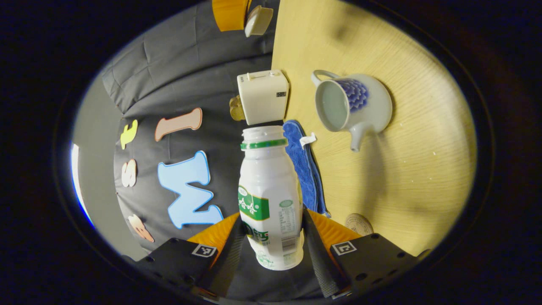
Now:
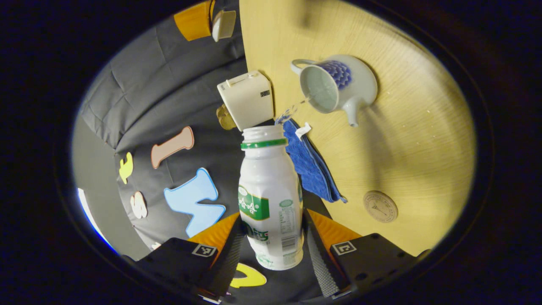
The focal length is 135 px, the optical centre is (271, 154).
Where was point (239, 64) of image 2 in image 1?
[264, 60]
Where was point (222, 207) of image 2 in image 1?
[211, 194]
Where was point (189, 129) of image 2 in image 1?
[200, 111]
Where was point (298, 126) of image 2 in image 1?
[304, 134]
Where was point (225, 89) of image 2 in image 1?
[243, 81]
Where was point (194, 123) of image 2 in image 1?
[205, 107]
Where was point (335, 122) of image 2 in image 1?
[340, 140]
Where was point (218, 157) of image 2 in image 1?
[219, 144]
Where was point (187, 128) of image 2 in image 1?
[198, 110]
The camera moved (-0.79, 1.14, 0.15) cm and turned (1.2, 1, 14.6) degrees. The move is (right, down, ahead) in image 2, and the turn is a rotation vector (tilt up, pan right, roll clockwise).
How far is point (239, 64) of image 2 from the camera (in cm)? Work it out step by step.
Same point in image 1: (264, 60)
Lens distortion: too large to triangulate
Depth by eye ≈ 55.4 cm
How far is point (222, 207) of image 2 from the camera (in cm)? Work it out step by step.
Same point in image 1: (211, 194)
Lens distortion: too large to triangulate
Depth by eye ≈ 51.2 cm
